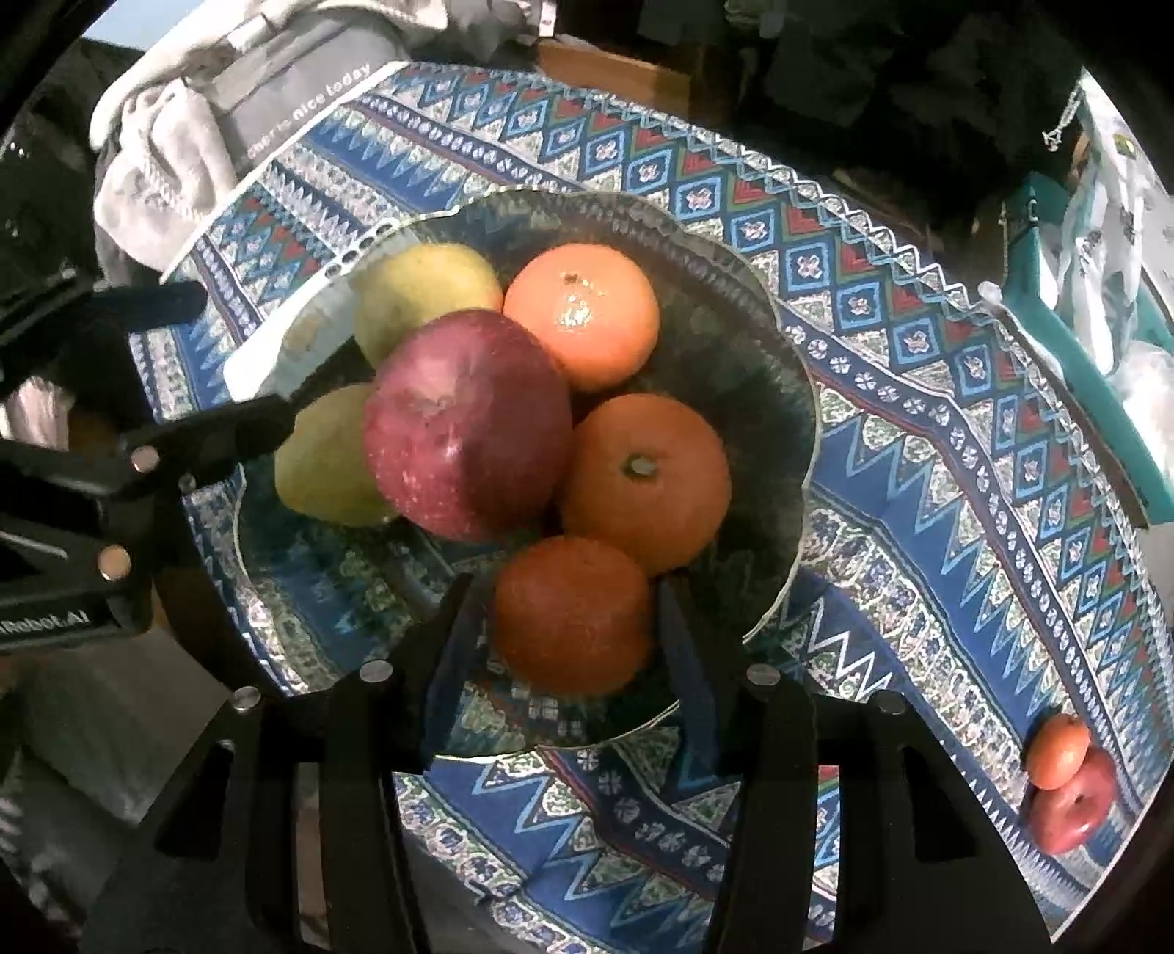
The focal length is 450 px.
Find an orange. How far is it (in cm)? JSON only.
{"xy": [585, 299], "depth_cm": 16.5}
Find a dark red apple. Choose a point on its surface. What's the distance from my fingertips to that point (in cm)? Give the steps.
Where the fingertips would meet: at (571, 599), depth ≈ 12.9 cm
Dark red apple: at (467, 439), depth ≈ 11.8 cm
Forward = object depth - fingertip depth = 11.8 - 12.9 = -1.1 cm
Right of the fingertips ≈ -2.8 cm
Down from the fingertips ≈ -4.6 cm
Straight-line distance = √(forward² + right² + down²) = √((-1.1)² + (-2.8)² + (-4.6)²) = 5.5 cm
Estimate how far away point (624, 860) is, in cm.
12.6
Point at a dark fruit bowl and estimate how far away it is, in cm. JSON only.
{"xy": [340, 594], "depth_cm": 19.1}
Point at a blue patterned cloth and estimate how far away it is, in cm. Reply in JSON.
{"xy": [923, 534], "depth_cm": 14.3}
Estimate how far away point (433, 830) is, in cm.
14.7
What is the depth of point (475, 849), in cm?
14.3
